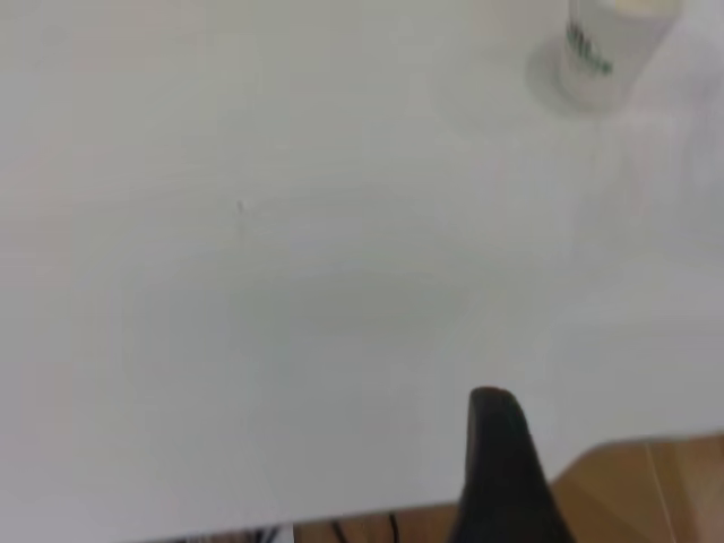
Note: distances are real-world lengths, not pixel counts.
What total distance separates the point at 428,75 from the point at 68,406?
1.254ft

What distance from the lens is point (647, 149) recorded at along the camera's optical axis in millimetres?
556

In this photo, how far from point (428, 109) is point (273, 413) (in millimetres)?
279

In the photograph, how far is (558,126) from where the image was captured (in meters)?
0.567

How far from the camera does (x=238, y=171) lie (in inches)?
21.88

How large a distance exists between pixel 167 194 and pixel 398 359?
22.6 centimetres

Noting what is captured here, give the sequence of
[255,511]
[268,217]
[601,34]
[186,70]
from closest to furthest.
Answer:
[255,511] < [601,34] < [268,217] < [186,70]

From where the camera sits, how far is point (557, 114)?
1.875 ft

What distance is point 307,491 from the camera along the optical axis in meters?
0.090

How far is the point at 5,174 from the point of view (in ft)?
1.829

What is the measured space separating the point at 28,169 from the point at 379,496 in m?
0.376

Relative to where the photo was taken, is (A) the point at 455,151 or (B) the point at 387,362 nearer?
(B) the point at 387,362

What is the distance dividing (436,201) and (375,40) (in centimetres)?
16.8

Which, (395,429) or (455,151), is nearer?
(395,429)

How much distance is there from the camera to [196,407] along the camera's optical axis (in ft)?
1.576

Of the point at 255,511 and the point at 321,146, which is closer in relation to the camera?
the point at 255,511

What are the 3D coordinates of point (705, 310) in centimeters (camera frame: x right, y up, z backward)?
(24.1, -2.2, -50.2)

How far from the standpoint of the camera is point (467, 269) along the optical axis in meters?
0.518

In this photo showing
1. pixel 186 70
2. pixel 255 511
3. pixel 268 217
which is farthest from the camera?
pixel 186 70

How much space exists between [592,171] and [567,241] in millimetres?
67

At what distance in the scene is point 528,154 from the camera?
0.557 meters

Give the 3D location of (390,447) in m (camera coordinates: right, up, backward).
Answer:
(0.014, -0.113, -0.467)

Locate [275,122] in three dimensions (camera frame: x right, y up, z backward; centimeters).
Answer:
(-7.8, 13.0, -57.3)
